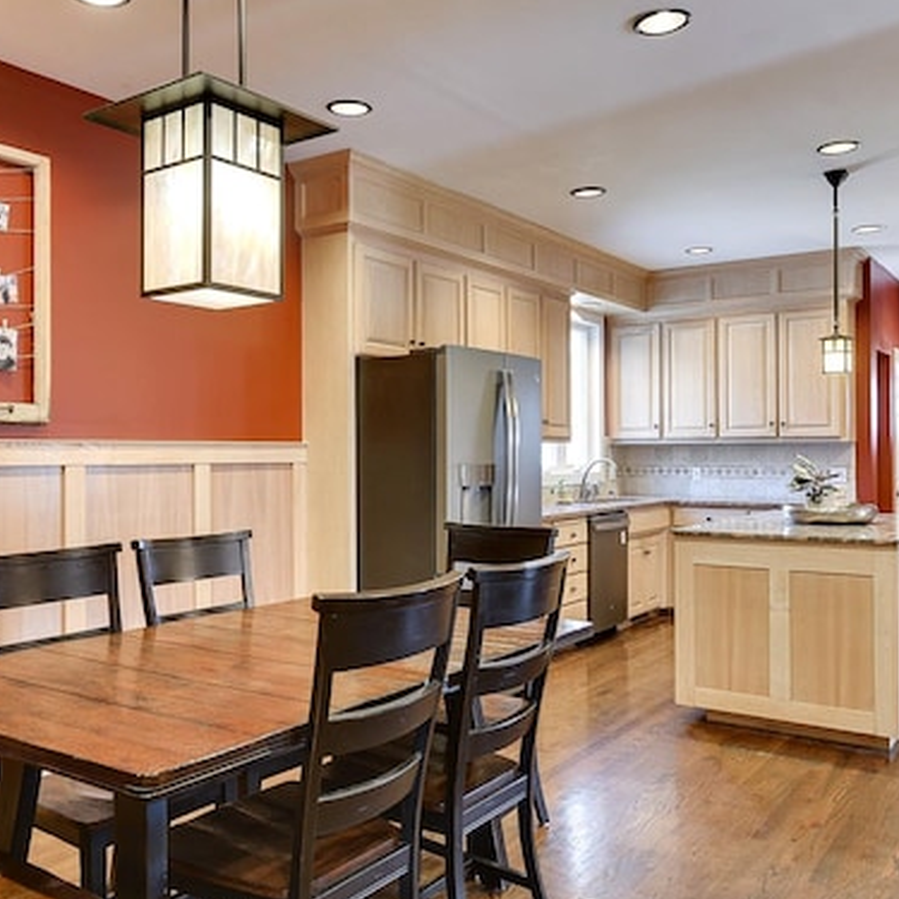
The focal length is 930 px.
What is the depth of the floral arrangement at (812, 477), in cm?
431.6
